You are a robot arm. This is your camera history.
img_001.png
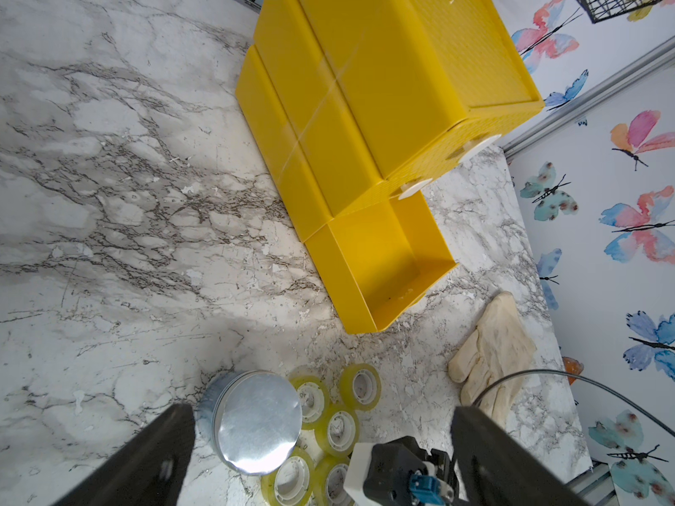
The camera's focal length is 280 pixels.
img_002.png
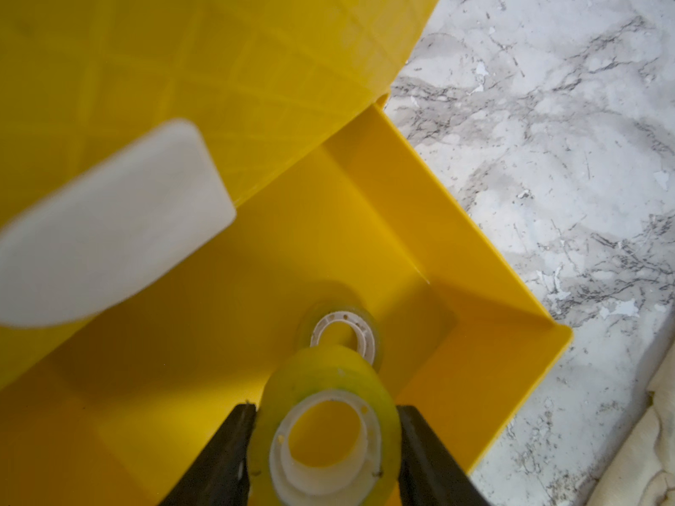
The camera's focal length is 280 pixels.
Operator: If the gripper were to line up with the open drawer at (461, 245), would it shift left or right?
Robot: right
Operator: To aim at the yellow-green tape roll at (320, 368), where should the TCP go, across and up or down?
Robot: left 0.1 cm / up 2.9 cm
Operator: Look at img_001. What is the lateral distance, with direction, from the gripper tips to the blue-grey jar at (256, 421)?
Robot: left 4.6 cm
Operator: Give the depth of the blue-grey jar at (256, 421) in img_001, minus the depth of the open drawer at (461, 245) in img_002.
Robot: 6.5 cm
